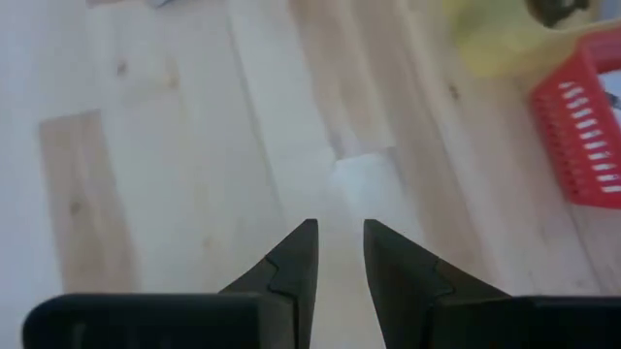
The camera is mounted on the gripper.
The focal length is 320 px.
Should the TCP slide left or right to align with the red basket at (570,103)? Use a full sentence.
Compared with the jaws, the red basket is off to the right.
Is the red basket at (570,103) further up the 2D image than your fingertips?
Yes.
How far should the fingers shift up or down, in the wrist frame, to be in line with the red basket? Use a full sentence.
In the gripper frame, the red basket's up/down displacement from the approach line is 1.2 inches up.
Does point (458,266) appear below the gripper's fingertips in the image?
Yes.
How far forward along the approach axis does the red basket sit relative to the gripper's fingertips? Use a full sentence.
Depth-wise, along the approach, the red basket lies in front of the fingers by 4.1 inches.
